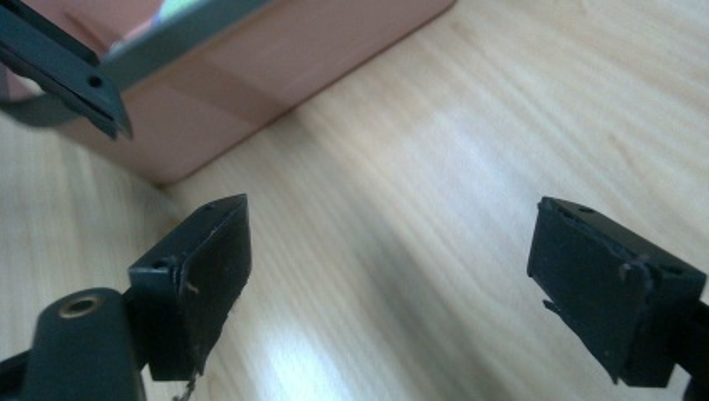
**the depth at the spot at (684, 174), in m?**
0.164 metres.

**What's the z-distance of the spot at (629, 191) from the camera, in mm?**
166 millimetres.

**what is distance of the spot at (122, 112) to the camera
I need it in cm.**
10.0 centimetres.

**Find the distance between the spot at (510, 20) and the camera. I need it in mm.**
225 millimetres.

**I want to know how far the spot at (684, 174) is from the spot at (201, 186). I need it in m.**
0.250 metres.

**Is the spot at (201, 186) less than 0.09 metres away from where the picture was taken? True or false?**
False.

